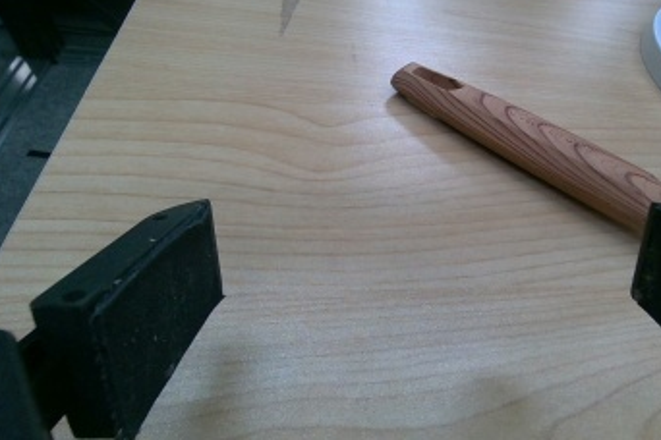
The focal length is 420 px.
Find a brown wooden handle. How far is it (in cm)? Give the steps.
Pixel: (561, 157)
Opposite edges: (525, 168), (550, 124)
Size in pixels = sqrt((550 - 525)^2 + (168 - 124)^2) = 51 px
Actual size ≈ 1.8 cm
Distance = focal length * actual size / size in pixels = 420 * 1.8 / 51 = 14.8 cm
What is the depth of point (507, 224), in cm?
14.8
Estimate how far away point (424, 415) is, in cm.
10.5
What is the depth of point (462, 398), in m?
0.109
